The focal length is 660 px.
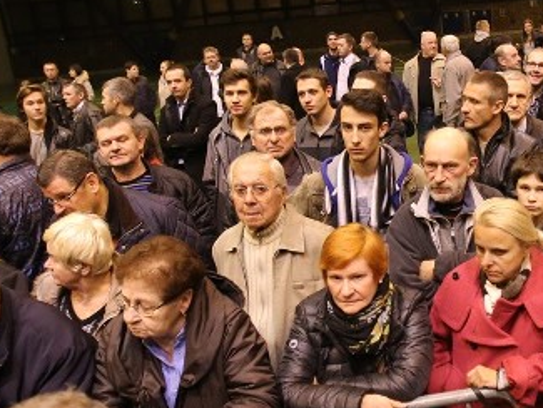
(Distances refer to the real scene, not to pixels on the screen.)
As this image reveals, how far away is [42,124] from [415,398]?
5.87 meters

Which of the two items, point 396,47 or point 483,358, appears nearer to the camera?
point 483,358

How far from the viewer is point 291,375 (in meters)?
2.60

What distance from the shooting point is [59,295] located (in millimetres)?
3381

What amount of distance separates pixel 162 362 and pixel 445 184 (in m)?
1.49

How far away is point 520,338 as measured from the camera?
8.12 ft

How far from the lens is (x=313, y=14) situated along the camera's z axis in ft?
67.9

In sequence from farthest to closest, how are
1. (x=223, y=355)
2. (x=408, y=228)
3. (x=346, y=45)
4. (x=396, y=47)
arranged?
(x=396, y=47)
(x=346, y=45)
(x=408, y=228)
(x=223, y=355)

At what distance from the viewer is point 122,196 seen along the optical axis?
392cm

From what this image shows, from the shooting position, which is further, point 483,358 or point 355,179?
point 355,179

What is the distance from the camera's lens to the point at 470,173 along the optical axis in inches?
129

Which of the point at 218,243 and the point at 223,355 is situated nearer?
the point at 223,355

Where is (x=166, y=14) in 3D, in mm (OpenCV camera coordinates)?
(-2872, -5624, 20974)

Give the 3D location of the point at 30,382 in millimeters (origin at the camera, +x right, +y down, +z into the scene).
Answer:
(-761, 595, 2517)

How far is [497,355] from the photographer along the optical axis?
2.52m

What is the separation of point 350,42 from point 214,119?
3.08m

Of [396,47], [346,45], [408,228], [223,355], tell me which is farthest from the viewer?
[396,47]

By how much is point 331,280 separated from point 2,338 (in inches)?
42.8

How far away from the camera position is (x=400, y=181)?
4.06 metres

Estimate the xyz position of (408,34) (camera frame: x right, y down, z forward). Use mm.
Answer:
(4314, -5338, 20336)

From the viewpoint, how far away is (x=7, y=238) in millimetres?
4086

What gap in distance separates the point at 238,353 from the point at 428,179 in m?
1.30

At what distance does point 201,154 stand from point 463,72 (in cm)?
319
